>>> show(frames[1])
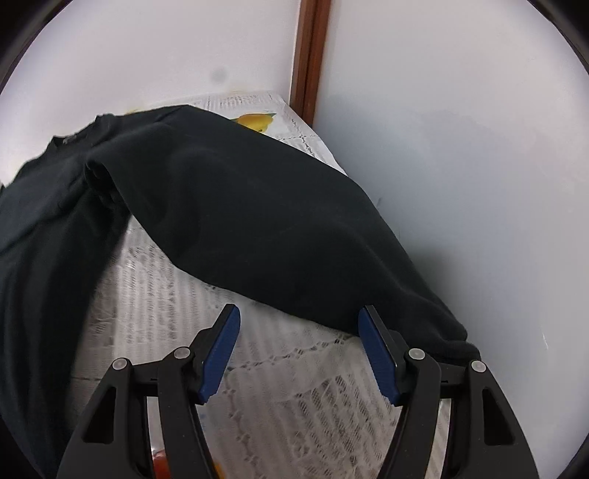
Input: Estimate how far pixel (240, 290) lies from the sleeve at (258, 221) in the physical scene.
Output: 4.3 centimeters
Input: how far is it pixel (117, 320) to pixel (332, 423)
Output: 14.5 centimeters
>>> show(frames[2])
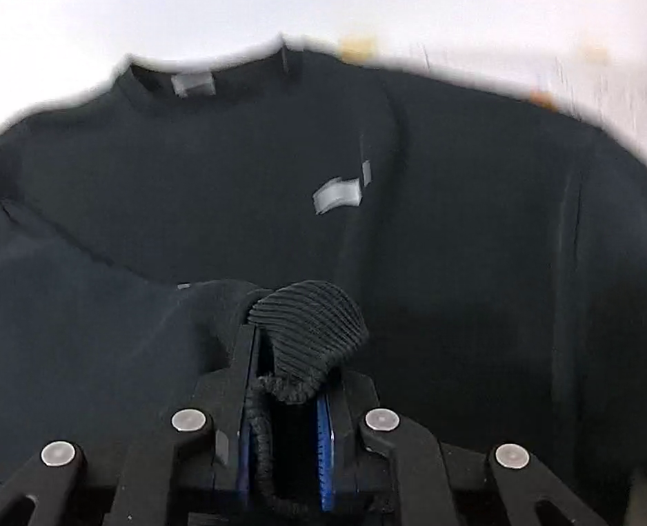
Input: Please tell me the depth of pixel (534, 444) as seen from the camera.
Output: 14.8 centimeters
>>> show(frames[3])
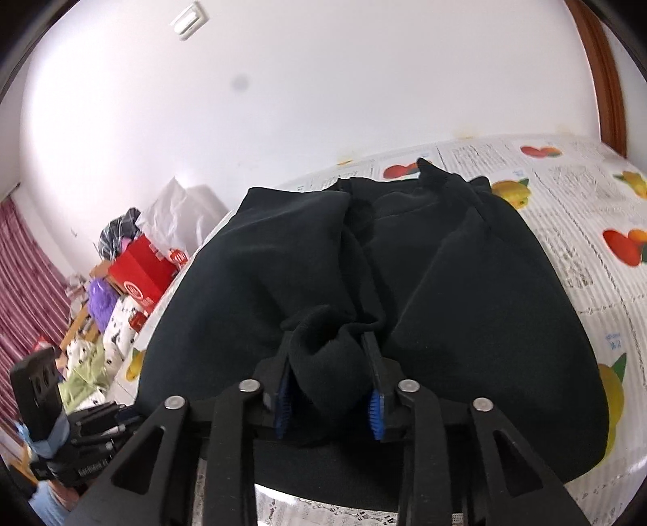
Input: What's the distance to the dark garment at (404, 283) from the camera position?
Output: 16.3 centimeters
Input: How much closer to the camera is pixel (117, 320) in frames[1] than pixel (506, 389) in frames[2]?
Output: 5.4 centimeters
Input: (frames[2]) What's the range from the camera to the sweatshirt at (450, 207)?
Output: 22.2 centimeters
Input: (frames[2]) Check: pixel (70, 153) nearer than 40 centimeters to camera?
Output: yep
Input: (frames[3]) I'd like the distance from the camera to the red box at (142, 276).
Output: 59.5 centimeters
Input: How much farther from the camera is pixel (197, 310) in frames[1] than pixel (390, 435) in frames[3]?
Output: 5.8 centimeters
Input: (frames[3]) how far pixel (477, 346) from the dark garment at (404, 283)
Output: 6.5 centimeters
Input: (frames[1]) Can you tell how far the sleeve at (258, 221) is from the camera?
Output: 13.9 centimeters
